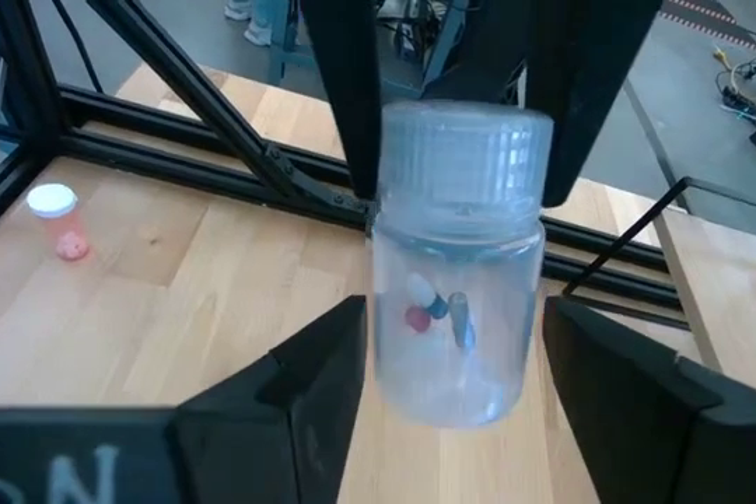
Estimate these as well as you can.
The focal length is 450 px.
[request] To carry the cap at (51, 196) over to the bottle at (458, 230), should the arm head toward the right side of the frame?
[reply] yes
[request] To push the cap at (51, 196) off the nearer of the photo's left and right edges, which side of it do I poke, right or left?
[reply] right
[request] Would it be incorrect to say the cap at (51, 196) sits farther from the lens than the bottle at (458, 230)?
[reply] no
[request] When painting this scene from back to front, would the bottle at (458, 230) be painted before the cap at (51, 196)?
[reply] no
